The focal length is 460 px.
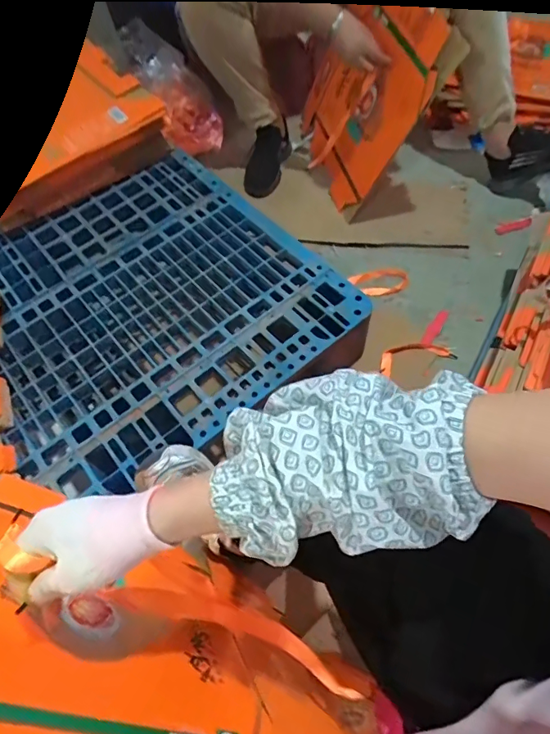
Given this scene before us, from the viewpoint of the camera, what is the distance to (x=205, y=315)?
86.1 centimetres

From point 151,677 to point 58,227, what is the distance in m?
0.90

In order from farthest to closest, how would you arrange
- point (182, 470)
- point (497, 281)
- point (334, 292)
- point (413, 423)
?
1. point (497, 281)
2. point (334, 292)
3. point (182, 470)
4. point (413, 423)

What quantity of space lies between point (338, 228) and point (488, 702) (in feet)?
3.33

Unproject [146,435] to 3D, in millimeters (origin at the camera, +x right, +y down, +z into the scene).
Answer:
(-210, 112, 753)

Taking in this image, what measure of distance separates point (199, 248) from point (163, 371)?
288 mm

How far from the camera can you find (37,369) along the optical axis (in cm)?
87.1

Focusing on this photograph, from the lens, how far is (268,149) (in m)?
1.18

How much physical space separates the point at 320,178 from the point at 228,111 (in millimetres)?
403

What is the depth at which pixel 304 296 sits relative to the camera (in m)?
0.85

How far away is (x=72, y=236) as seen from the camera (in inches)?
38.42

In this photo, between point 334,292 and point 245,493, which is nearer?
point 245,493

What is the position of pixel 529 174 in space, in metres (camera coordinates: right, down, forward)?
(0.532, -0.401, 0.961)

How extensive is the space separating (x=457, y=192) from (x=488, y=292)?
0.26m

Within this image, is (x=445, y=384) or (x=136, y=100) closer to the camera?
(x=445, y=384)

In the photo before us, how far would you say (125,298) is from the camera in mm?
898

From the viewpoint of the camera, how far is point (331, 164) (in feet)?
3.61

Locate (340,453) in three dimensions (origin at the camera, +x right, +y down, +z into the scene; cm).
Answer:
(4.2, 5.6, 30.0)

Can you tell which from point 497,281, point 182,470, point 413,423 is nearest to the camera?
point 413,423

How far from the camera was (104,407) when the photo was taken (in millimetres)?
781

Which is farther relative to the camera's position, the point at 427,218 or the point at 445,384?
the point at 427,218

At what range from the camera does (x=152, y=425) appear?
0.76m

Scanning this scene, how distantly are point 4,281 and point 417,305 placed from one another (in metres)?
0.84
